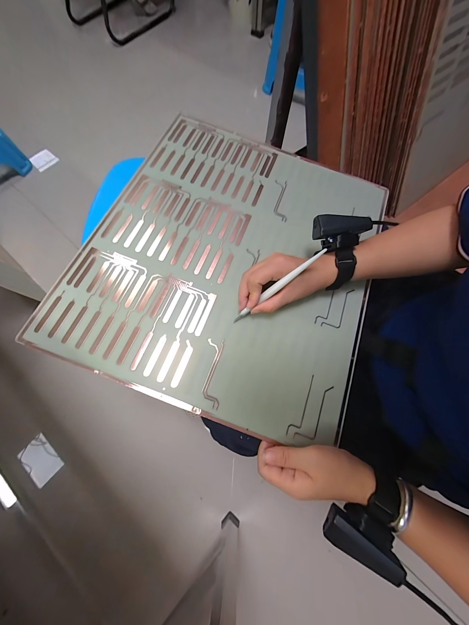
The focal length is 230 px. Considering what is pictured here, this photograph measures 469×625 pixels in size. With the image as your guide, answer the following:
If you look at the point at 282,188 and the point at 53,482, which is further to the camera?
the point at 53,482

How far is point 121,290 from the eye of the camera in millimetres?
326

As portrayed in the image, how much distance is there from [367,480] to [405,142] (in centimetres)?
62.9

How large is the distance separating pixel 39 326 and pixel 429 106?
2.560 feet

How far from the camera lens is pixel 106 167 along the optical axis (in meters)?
1.085

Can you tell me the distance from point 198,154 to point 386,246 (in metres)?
0.356

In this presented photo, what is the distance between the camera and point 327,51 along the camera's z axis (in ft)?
1.472

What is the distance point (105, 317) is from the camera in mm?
312

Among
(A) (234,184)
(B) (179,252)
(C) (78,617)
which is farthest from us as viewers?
(C) (78,617)

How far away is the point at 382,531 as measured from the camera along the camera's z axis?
23.2 centimetres

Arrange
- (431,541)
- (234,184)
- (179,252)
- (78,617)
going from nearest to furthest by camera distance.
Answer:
(431,541)
(179,252)
(234,184)
(78,617)

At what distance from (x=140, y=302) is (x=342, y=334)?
296mm

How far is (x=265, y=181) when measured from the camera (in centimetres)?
42.3

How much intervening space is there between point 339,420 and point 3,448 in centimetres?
87.5

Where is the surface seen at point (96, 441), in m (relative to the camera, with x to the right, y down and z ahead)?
(-0.431, 0.404, 0.723)

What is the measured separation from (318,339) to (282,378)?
79 mm

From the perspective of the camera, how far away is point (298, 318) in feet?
1.132

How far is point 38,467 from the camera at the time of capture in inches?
25.50

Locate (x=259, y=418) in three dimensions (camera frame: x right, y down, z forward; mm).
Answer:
(32, 137, 297)

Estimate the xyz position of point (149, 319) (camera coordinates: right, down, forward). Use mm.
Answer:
(-117, 9, 317)

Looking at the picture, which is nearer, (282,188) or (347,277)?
(347,277)

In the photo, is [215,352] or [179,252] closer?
[215,352]

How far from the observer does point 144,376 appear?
29.4 centimetres
